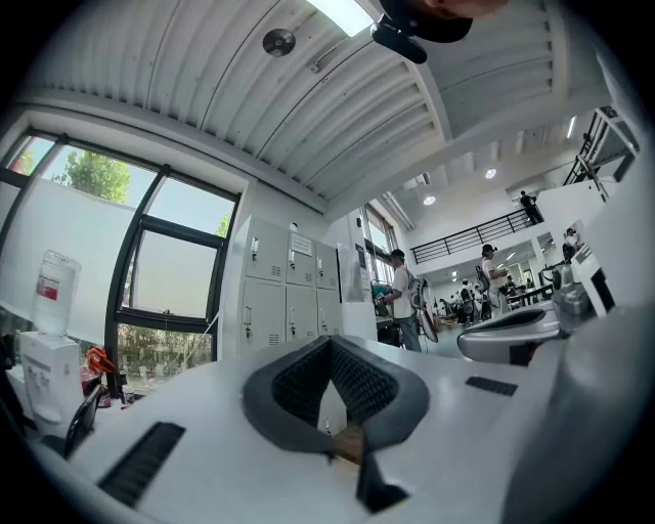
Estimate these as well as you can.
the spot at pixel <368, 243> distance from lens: 158.2 in
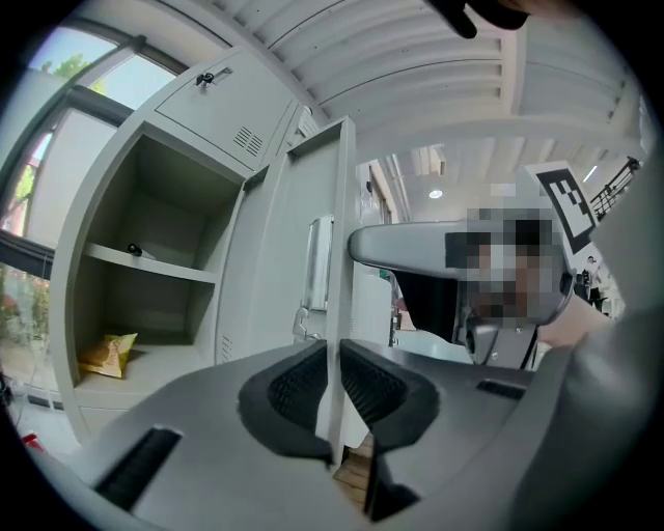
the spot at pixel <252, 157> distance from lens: 11.7 in
